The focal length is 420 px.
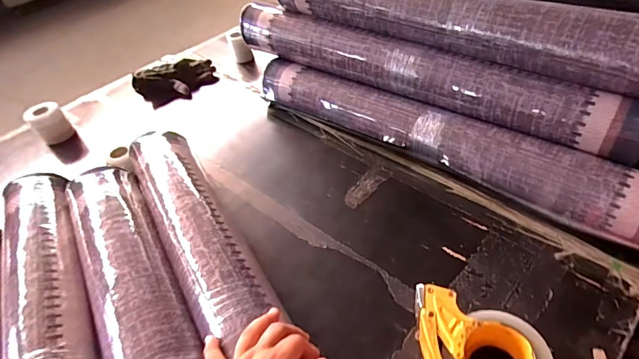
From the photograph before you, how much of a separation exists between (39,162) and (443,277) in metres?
0.894

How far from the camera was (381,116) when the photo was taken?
0.745 metres

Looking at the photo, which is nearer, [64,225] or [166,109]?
[64,225]

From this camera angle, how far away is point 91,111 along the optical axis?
1.078m

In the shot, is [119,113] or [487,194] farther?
[119,113]

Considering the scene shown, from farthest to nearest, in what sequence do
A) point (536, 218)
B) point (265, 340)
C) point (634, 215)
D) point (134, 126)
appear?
point (134, 126)
point (536, 218)
point (634, 215)
point (265, 340)

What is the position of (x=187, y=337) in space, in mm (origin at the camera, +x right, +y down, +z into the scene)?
(-148, 183, 497)

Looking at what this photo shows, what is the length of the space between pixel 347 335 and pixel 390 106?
1.325ft

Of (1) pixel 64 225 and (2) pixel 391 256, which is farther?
(1) pixel 64 225

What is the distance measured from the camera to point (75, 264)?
61.4 cm

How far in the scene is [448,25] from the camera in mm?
659

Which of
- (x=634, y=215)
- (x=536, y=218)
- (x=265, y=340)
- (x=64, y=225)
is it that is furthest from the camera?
(x=64, y=225)

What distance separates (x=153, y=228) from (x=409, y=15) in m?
0.523

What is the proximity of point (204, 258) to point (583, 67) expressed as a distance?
1.868ft

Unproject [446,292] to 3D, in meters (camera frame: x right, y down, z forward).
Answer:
(0.152, 0.135, 0.477)

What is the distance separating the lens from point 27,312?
21.81 inches

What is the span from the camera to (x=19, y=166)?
0.968 m

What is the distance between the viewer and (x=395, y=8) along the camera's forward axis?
0.710m

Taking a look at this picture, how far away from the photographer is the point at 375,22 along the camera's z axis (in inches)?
29.53

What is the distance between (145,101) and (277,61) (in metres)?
0.376

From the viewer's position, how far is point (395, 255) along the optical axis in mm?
604

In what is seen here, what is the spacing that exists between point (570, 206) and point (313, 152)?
460mm

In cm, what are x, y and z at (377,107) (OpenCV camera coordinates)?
(10.7, -12.9, 75.3)
